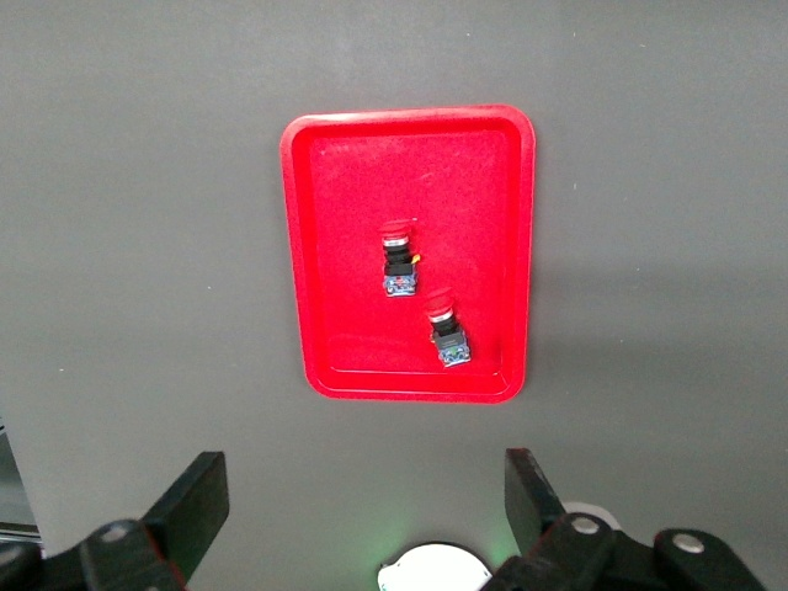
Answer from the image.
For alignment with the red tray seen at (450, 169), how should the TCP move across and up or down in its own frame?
right by 6.6 cm, then up by 17.3 cm
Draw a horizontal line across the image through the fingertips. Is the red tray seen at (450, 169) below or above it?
above
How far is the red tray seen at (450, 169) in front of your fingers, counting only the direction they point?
~37.0 cm
